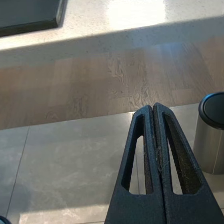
pixel (61, 83) distance from lens:
1.70 meters
pixel (63, 174) distance from lens:
1.23 meters
pixel (80, 213) distance from lens:
1.08 meters
pixel (157, 73) distance from lens:
1.62 meters
pixel (119, 93) distance from lens:
1.55 meters
pixel (213, 58) distance from lens:
1.63 meters
